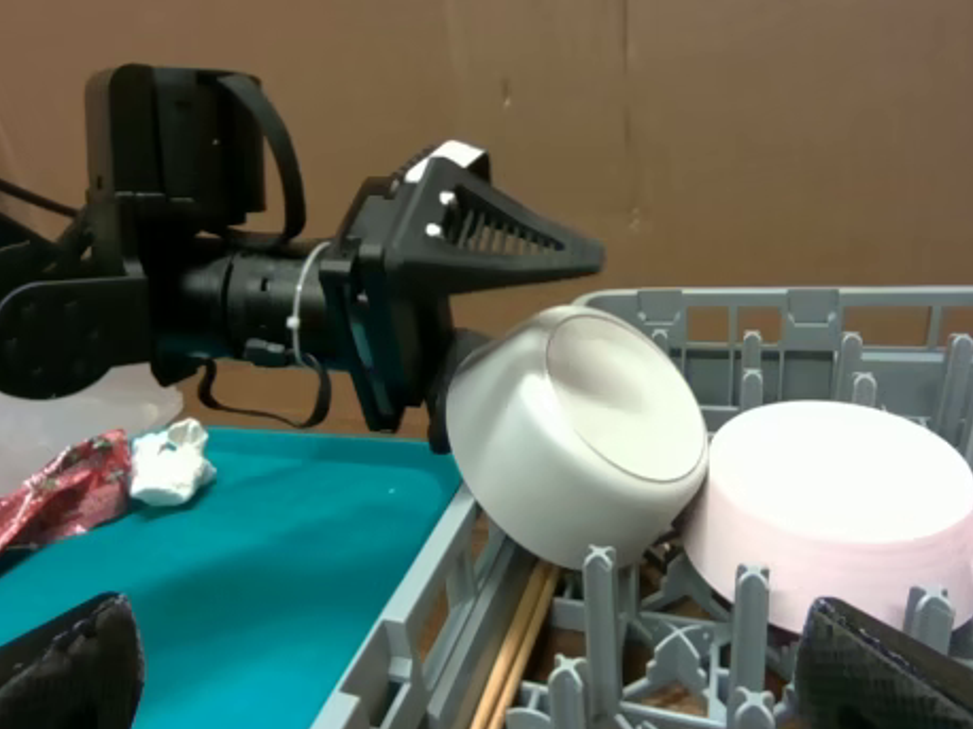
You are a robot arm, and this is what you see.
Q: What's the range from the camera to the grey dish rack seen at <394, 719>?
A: approx. 20.9 cm
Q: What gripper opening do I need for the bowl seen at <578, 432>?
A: approx. 10.6 cm
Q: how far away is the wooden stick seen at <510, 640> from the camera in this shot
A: approx. 29.2 cm
